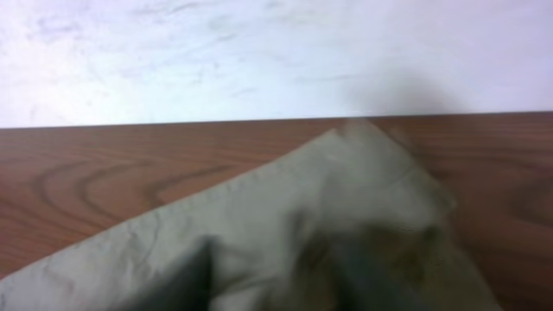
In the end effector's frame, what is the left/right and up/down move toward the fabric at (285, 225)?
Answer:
Move the gripper 0.9 cm to the right and 7.6 cm down.
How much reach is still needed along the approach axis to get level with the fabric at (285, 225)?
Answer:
The fabric at (285, 225): 11.1 cm.
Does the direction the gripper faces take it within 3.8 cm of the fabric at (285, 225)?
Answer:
no
